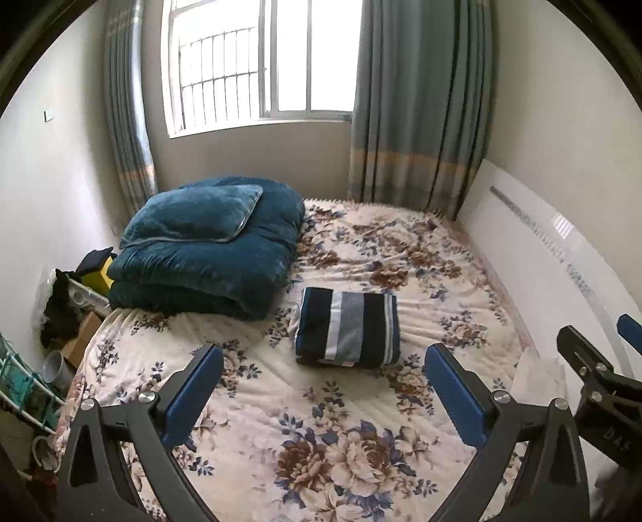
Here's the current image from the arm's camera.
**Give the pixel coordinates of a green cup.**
not in view

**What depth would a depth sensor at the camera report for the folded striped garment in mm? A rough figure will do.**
678

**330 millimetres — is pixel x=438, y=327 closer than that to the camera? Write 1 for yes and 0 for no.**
0

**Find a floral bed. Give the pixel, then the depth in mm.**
x=321, y=422, 582 millimetres

